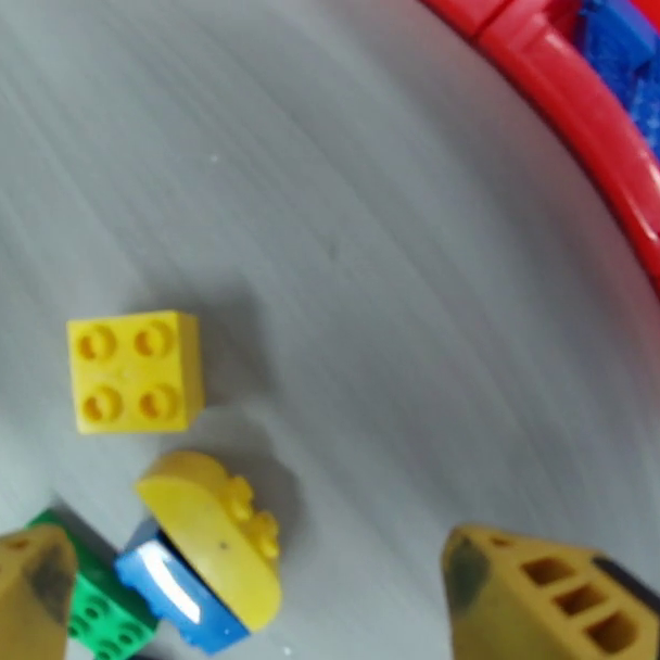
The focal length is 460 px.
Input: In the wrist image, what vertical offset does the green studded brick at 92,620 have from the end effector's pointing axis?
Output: down: 2.8 inches
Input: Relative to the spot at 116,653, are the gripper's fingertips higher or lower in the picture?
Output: higher
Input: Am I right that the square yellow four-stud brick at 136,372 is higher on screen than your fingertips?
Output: yes
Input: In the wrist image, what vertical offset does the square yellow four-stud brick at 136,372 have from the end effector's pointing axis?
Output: up: 0.8 inches
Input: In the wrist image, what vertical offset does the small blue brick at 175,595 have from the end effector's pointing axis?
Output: down: 1.8 inches
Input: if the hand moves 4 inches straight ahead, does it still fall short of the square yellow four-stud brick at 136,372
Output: no
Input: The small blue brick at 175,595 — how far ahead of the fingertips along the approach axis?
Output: roughly 0.6 inches
